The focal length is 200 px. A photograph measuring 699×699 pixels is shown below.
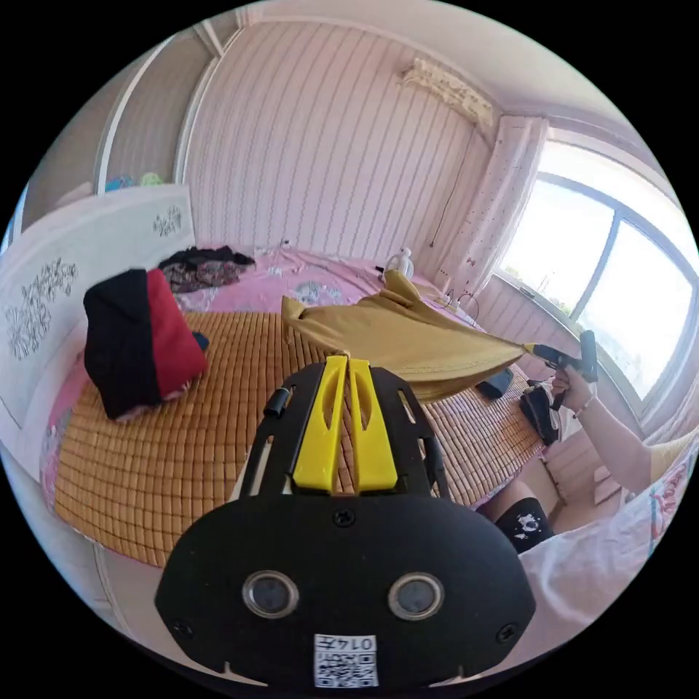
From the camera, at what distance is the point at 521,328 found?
1.441m

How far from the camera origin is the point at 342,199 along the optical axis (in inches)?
57.55

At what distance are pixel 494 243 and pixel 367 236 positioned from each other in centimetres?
123.6

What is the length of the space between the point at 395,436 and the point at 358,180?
2.001m

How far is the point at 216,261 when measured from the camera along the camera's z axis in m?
0.890

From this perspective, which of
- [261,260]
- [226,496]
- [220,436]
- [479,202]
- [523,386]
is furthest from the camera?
[479,202]

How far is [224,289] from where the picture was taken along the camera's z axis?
84.7cm

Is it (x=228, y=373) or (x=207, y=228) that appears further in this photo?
(x=207, y=228)

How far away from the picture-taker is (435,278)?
221.8 cm

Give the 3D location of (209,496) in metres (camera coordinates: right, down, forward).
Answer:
(-0.271, 0.265, 0.276)

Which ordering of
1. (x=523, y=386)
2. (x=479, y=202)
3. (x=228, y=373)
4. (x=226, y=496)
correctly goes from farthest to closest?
(x=479, y=202) > (x=523, y=386) > (x=228, y=373) > (x=226, y=496)

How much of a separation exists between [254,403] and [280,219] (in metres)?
1.649

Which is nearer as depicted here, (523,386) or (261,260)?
(523,386)

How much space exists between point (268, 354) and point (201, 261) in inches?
30.41

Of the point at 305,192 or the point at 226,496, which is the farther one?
the point at 305,192

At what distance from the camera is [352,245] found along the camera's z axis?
1785mm

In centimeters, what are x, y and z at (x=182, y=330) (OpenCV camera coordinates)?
(-43.9, -6.6, 41.9)

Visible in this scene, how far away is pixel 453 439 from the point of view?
543 mm

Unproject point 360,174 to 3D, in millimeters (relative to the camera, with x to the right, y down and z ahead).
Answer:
(65, -1539, 1328)

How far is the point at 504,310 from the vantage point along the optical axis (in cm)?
159.7

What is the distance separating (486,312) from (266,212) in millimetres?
2230

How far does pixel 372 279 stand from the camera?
1.439 m

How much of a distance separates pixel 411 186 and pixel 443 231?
0.610 meters
